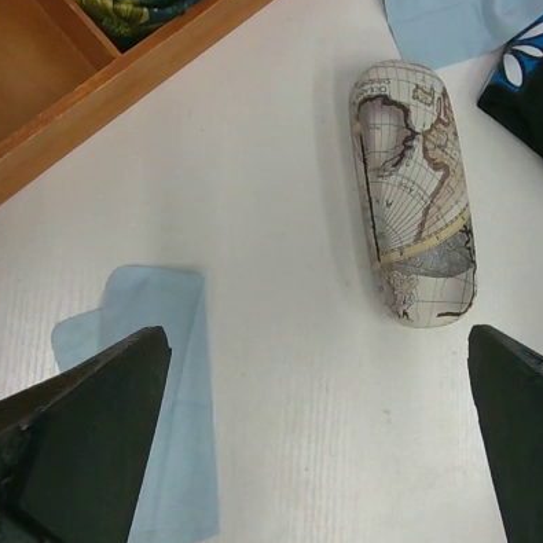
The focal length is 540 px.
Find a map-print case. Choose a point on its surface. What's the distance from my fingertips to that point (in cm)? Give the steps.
Where the fingertips would meet: pixel (314, 336), depth ~ 14.9 cm
Map-print case: pixel (414, 191), depth ~ 29.7 cm
Ahead = object depth - fingertip depth = 29.7 - 14.9 = 14.8 cm
Right of the fingertips ~ 5.3 cm
Down from the fingertips ~ -6.1 cm
Total distance = sqrt(ahead**2 + right**2 + down**2) = sqrt(14.8**2 + 5.3**2 + (-6.1)**2) = 16.9 cm
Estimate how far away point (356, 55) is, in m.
0.336
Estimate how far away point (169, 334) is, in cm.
29.0
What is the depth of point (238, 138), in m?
0.310
